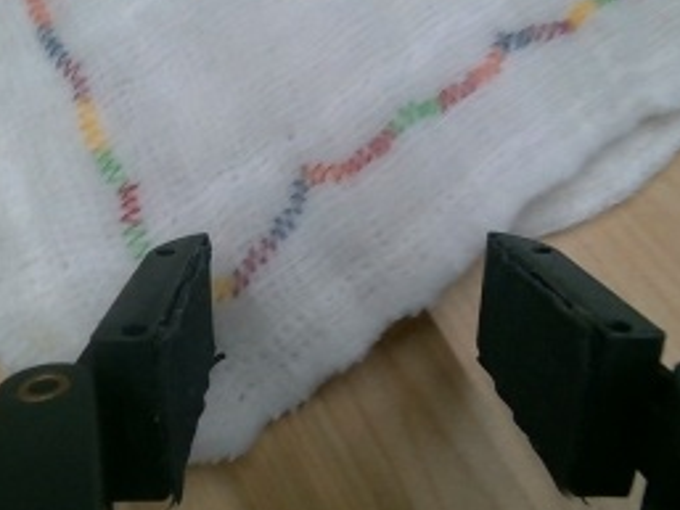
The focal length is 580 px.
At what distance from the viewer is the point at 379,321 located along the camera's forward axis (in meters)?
0.11

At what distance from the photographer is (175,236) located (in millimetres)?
98

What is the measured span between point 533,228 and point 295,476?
0.234 feet

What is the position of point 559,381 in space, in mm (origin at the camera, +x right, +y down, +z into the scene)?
(28, 16, 75)

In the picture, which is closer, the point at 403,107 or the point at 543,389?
the point at 543,389

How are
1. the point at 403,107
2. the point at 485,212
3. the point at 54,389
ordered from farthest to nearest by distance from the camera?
1. the point at 403,107
2. the point at 485,212
3. the point at 54,389

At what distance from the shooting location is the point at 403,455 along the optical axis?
0.11 metres

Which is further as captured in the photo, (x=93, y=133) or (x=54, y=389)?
(x=93, y=133)

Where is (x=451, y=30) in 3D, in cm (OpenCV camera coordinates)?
(2.6, -5.3, 13.5)

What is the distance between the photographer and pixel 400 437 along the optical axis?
0.362 ft

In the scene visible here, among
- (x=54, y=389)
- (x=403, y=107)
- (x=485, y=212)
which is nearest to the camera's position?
(x=54, y=389)

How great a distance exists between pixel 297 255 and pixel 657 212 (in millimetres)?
83

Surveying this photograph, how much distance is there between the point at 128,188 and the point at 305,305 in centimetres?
4.0

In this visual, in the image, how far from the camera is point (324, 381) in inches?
4.41

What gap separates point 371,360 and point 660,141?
0.09 metres

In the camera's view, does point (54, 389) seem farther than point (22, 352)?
No

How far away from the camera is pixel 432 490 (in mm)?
108

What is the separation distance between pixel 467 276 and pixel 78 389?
0.231 feet

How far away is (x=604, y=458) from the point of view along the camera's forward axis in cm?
7.3

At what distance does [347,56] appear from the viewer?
5.12 inches

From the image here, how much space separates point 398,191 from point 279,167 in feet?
0.09

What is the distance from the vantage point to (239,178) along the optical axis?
109mm

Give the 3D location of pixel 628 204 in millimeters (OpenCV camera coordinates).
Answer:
(65, -11, 134)
